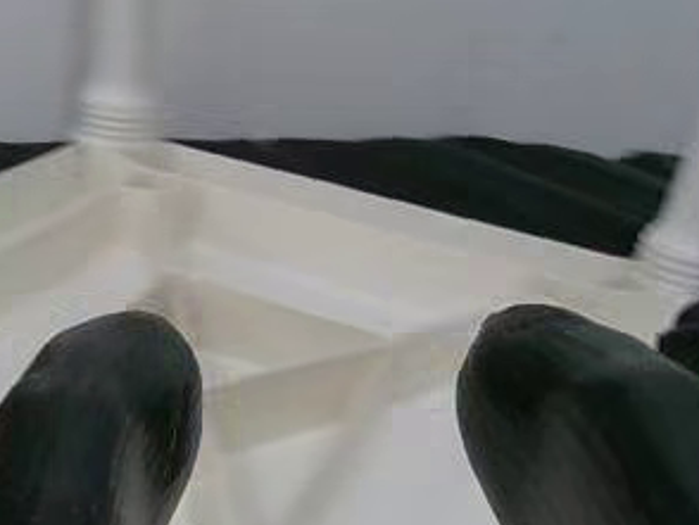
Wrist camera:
Operator: From where the camera sits, does the surface at (41, 478) lie nearer than the surface at (193, 435)? Write 1 for yes and 0 for no.
Robot: 1
Operator: From where the camera sits, does the surface at (674, 269) lie nearer than the surface at (609, 459)? Write 1 for yes and 0 for no.
Robot: 0
Operator: Distance of the surface at (77, 393) from the lens?
Robot: About 76 mm from the camera.
Operator: Determine whether the surface at (559, 450) is located at a distance greater than 50 mm from the camera. Write 1 for yes and 0 for no.
Robot: 1
Operator: Along the viewing direction, how far away is the surface at (86, 478)?
Robot: Maybe 67 mm.
Operator: Next, the distance between the surface at (674, 269) and the surface at (559, 450).
Robot: Straight line: 423 mm.
